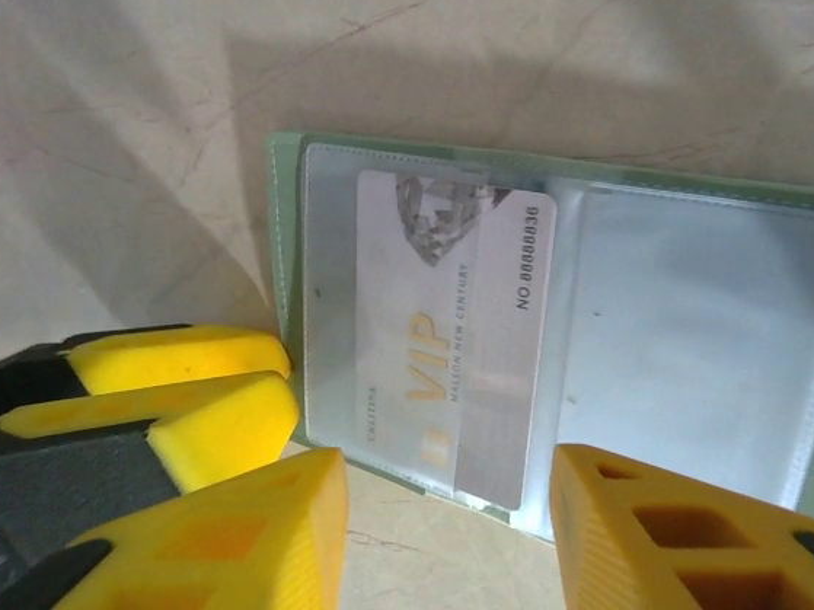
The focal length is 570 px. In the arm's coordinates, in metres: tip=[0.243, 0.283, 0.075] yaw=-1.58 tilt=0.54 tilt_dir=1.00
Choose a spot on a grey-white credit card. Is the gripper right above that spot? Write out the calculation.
Grey-white credit card: at (452, 254)
Going straight down, the gripper lands at: (544, 371)
Offset right in the image ≈ -0.024 m
Offset up in the image ≈ 0.028 m
Image right, in the arm's axes = (cos(yaw), sin(yaw)) = (cos(-1.58), sin(-1.58)) = (-0.009, -1.000)
Image up, in the arm's axes = (-sin(yaw), cos(yaw)) = (1.000, -0.009)
Move = offset right × image right + offset up × image up = -0.024 × (-0.009, -1.000) + 0.028 × (1.000, -0.009) = (0.028, 0.024) m
Target = tip + move = (0.243, 0.283) + (0.028, 0.024) = (0.271, 0.307) m
Distance to move = √(0.028² + 0.024²) = 0.037 m
Lined up (within 0.02 m)? 0.037 ≥ 0.02, so no
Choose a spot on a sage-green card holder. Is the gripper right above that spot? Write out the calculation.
Sage-green card holder: at (721, 339)
Going straight down, the gripper lands at: (544, 371)
Offset right in the image ≈ 0.038 m
Offset up in the image ≈ 0.013 m
Image right, in the arm's axes = (cos(yaw), sin(yaw)) = (cos(-1.58), sin(-1.58)) = (-0.009, -1.000)
Image up, in the arm's axes = (-sin(yaw), cos(yaw)) = (1.000, -0.009)
Move = offset right × image right + offset up × image up = 0.038 × (-0.009, -1.000) + 0.013 × (1.000, -0.009) = (0.013, -0.038) m
Target = tip + move = (0.243, 0.283) + (0.013, -0.038) = (0.256, 0.245) m
Distance to move = √(0.013² + (-0.038)²) = 0.040 m
Lined up (within 0.02 m)? 0.040 ≥ 0.02, so no
